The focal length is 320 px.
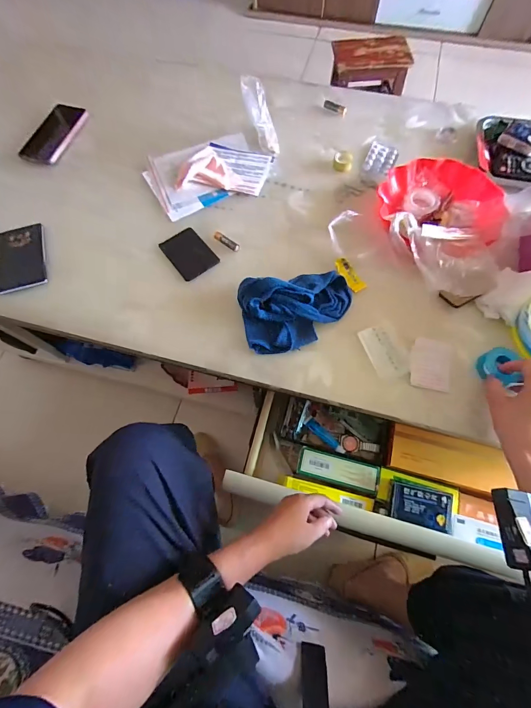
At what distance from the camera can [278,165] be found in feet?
2.021

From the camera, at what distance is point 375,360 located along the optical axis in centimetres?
46.7

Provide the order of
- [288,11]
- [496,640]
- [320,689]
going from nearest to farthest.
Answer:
[320,689], [496,640], [288,11]

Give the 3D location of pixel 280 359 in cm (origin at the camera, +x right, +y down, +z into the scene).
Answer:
(2.3, 0.8, 46.7)

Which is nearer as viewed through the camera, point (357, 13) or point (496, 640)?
point (496, 640)

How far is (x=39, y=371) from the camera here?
1.040 metres

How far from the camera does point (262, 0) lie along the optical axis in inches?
63.49

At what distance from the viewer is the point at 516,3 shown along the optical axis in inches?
55.76

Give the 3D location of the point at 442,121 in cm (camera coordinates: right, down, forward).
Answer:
(36.6, -48.2, 66.2)

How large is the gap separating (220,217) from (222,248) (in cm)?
7.4

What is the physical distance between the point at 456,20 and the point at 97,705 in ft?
8.056

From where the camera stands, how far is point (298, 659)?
413 mm

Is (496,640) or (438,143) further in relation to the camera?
(438,143)

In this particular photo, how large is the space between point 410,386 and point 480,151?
49.0 cm

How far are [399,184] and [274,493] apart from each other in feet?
1.910

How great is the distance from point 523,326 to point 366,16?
2.009 m

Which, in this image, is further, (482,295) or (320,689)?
(482,295)

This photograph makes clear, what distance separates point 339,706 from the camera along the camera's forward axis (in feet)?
1.199

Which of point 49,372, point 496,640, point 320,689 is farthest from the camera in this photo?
point 49,372

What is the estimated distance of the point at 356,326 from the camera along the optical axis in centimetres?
48.8

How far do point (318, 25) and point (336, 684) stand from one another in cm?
244.6

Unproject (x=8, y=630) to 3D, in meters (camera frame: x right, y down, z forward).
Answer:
(-0.320, 0.343, 0.396)

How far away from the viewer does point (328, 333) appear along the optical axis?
479 mm
